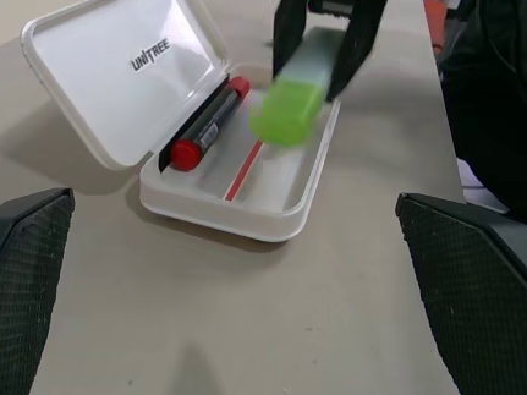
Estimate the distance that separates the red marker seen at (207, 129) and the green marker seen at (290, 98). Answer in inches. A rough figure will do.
2 in
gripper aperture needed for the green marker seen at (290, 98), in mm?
30 mm
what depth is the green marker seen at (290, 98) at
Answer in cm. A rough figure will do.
25 cm
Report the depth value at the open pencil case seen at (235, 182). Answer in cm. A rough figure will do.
27 cm
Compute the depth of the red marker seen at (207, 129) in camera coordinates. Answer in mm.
284 mm
